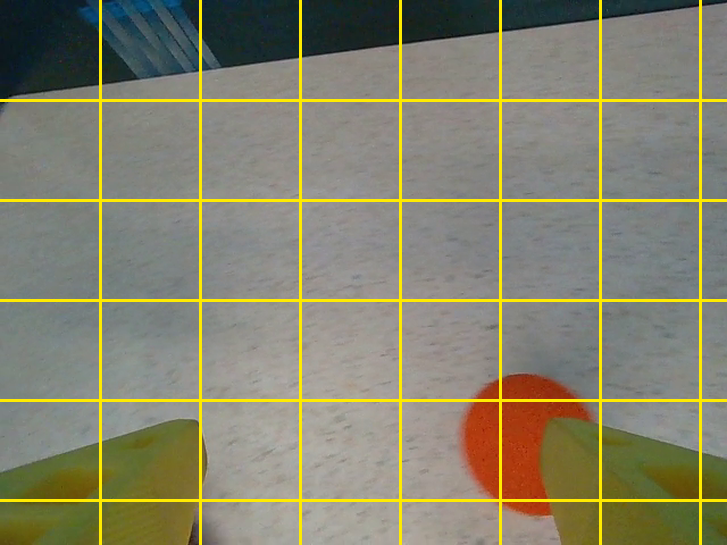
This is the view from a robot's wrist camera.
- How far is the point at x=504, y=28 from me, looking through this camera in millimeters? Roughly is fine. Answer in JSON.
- {"estimate_mm": 404}
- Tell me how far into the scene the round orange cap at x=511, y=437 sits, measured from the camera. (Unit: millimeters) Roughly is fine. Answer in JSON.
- {"estimate_mm": 167}
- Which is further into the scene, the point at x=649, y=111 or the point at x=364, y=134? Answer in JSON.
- {"estimate": "point at x=364, y=134"}
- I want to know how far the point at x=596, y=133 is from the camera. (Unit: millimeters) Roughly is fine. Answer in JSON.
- {"estimate_mm": 335}
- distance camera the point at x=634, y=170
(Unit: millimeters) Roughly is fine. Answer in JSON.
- {"estimate_mm": 313}
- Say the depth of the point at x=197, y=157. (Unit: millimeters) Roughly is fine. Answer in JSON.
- {"estimate_mm": 463}
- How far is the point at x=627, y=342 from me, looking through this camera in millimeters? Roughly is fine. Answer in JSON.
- {"estimate_mm": 270}
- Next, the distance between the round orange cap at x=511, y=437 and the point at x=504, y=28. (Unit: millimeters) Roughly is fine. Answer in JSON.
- {"estimate_mm": 381}
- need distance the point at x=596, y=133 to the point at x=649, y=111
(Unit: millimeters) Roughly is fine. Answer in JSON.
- {"estimate_mm": 39}
